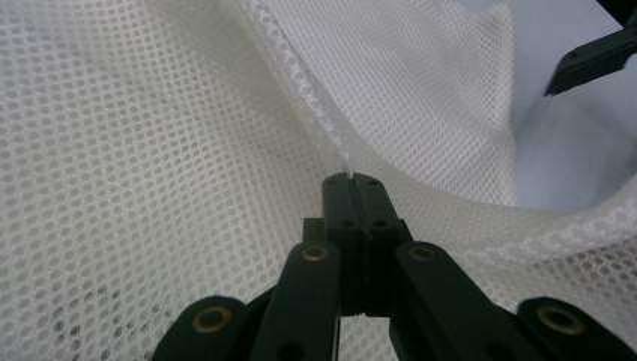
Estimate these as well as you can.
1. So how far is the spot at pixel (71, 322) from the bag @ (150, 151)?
approximately 7.3 centimeters
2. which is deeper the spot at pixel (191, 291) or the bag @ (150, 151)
the bag @ (150, 151)
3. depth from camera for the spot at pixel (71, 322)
approximately 10.1 centimeters
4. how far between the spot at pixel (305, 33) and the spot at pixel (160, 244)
approximately 15.7 centimeters
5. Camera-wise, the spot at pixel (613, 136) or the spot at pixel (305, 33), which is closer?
the spot at pixel (305, 33)
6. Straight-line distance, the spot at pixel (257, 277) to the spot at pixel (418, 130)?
approximately 13.7 centimeters
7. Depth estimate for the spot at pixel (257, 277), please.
approximately 13.4 centimeters
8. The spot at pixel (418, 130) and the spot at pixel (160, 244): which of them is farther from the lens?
the spot at pixel (418, 130)
